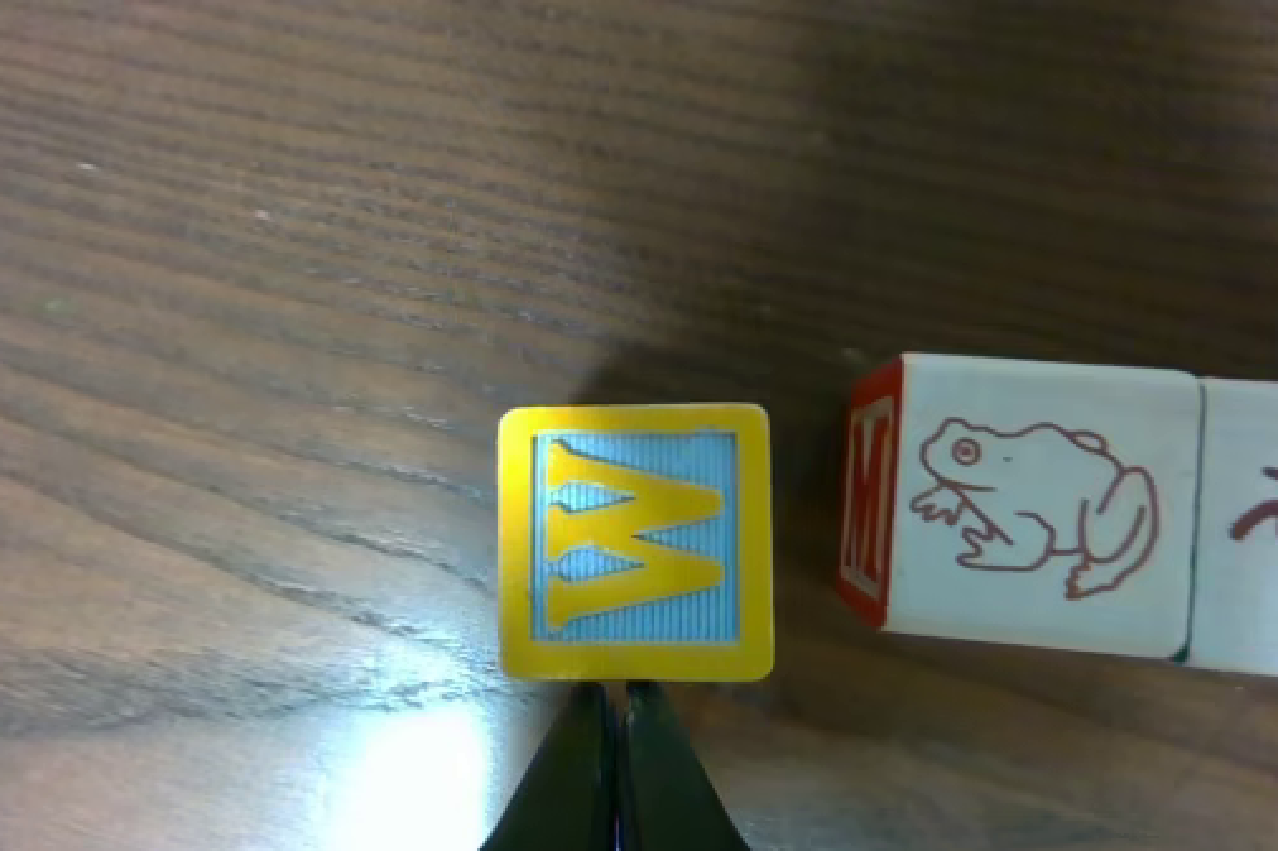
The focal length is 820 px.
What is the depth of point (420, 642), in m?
0.12
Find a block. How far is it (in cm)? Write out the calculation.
Location: (635, 483)
Opposite edges: (498, 542), (769, 542)
Size in the image = 769 - 498 = 271 px
Real size ≈ 3.0 cm
Distance = focal length × real size / size in the image = 820 × 3.0 / 271 = 9.1 cm
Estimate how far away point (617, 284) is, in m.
0.12
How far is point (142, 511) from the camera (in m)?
0.13
